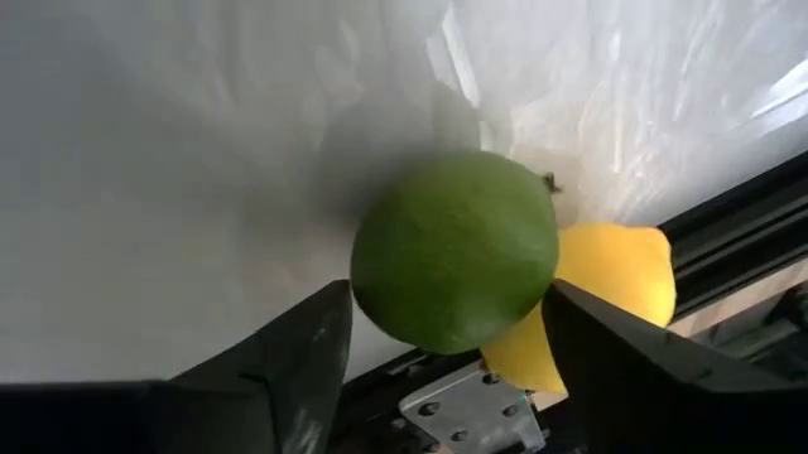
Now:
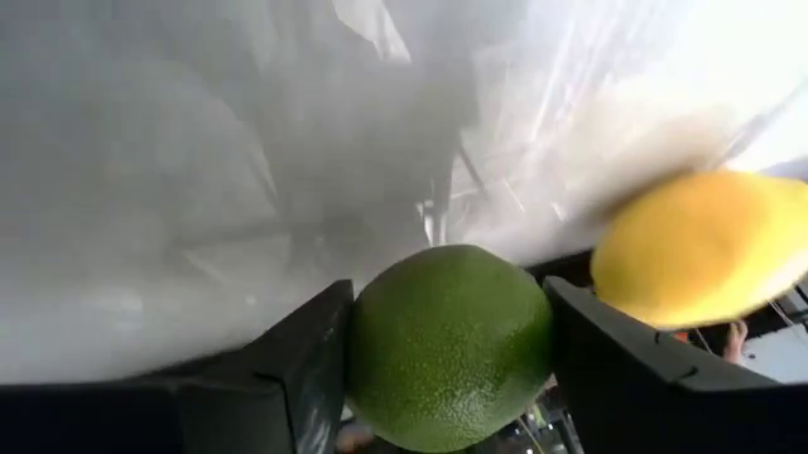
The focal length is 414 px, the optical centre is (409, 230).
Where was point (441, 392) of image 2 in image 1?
moved
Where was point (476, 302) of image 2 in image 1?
moved
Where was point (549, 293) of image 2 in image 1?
on the gripper
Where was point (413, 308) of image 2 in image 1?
moved
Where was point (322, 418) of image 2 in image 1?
on the gripper
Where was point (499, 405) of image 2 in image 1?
moved
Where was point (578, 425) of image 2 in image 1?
on the gripper
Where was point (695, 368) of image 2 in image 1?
on the gripper
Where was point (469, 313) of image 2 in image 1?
moved
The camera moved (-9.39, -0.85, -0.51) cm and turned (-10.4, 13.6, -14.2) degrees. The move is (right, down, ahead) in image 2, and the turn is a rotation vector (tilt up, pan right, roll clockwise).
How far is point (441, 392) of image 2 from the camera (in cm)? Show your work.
Same point in image 1: it moved, so can't triangulate
Depth: about 8.2 cm
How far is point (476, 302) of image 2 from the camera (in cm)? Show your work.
Same point in image 1: it moved, so can't triangulate
Depth: about 8.6 cm
